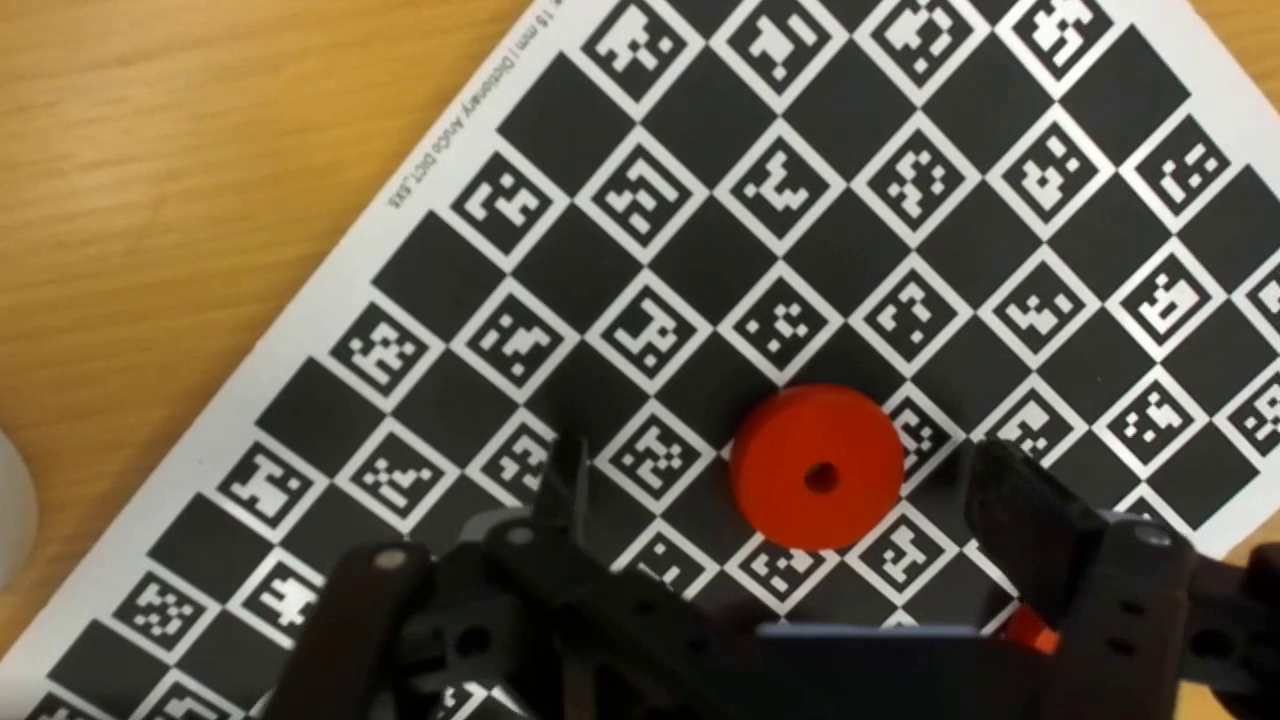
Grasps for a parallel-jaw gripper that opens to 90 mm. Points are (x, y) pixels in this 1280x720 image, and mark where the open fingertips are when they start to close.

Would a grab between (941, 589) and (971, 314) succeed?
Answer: No

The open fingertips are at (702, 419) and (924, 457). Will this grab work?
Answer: Yes

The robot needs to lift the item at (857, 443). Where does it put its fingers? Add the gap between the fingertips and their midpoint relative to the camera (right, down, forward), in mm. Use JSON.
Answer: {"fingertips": [[700, 535], [921, 380]], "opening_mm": 59, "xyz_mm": [37, 21, 162]}

